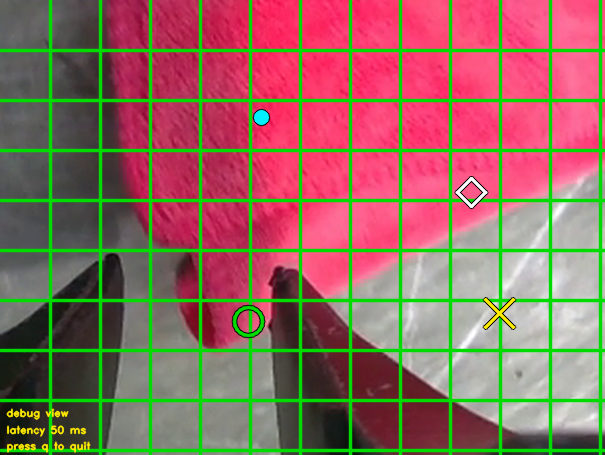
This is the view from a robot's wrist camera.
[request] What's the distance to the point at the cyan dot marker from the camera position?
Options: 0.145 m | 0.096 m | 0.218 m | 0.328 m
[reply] 0.145 m
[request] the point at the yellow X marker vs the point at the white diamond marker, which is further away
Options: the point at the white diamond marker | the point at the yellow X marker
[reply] the point at the yellow X marker
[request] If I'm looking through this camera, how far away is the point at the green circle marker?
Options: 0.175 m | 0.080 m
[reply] 0.175 m
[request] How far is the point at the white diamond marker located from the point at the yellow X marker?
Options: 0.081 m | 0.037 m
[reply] 0.081 m
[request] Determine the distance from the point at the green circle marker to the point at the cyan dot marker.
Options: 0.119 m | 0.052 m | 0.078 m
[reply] 0.052 m
